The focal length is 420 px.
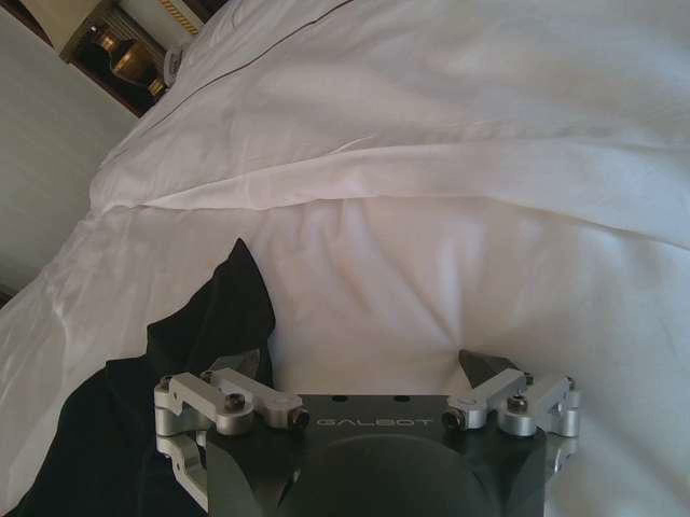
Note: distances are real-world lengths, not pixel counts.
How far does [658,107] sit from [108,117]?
12.101ft

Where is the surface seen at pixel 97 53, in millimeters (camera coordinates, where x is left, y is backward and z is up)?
(1712, -2944, 1471)

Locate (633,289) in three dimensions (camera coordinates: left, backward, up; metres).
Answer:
(-0.110, -0.158, -0.010)

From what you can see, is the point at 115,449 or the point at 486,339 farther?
the point at 115,449

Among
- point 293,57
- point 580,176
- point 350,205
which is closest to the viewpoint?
point 580,176

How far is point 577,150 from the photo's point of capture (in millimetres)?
175

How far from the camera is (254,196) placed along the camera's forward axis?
370 mm

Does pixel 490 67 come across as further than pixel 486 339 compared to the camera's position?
Yes

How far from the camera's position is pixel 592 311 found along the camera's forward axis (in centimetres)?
16.4

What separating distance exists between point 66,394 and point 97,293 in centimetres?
18.7

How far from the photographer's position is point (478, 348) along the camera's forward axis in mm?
190

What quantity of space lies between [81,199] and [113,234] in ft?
9.29

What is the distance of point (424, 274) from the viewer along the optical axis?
0.735 ft

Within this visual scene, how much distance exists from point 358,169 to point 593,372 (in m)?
0.16

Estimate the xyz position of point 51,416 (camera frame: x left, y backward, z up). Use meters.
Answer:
(0.300, -0.433, -0.161)

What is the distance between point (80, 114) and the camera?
3.05 m

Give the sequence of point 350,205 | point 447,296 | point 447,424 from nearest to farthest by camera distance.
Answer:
point 447,424 < point 447,296 < point 350,205

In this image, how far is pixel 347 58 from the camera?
314 millimetres

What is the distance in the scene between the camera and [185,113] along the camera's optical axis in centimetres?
64.8

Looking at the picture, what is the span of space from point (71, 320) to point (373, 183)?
1.832ft

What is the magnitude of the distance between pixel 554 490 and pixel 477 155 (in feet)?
0.47

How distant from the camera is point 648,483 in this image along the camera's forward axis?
0.443ft
